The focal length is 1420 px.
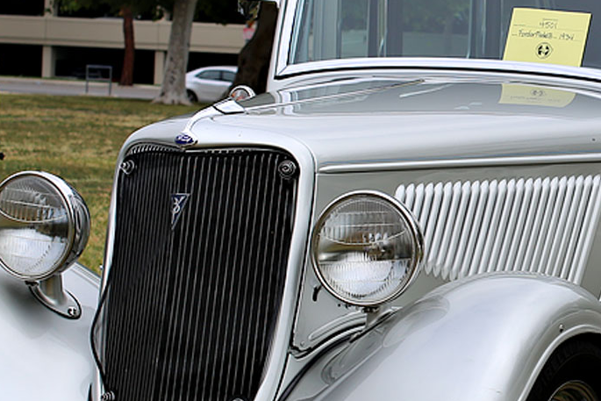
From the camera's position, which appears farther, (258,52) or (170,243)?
(258,52)

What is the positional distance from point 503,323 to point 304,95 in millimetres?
1422

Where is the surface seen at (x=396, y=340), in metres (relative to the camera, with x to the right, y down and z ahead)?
(0.24, 0.35, 3.54)

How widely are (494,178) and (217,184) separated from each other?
2.59 feet

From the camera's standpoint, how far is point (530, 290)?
3.59 metres

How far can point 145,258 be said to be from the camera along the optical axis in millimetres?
3912

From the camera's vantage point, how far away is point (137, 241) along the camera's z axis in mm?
3951

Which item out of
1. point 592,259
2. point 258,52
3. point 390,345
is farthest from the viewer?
point 258,52

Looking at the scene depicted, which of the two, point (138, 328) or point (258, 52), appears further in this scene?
point (258, 52)

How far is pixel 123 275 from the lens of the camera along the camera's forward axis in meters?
3.98

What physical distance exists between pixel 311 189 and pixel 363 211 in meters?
0.15

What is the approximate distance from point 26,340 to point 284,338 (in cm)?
94

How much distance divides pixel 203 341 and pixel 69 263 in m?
0.71

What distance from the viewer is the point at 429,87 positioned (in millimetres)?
4574

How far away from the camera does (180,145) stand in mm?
3837

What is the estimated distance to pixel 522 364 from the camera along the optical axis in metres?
3.38

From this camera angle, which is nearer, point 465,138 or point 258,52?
point 465,138

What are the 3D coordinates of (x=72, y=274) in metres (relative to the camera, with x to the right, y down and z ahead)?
(-0.73, 0.24, 4.62)

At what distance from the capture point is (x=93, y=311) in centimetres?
447

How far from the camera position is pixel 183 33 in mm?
35314

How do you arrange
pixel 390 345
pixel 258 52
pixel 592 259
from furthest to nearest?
pixel 258 52 → pixel 592 259 → pixel 390 345

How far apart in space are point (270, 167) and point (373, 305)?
0.45m

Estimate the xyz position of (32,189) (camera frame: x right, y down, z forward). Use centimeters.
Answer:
(-78, -3, 419)
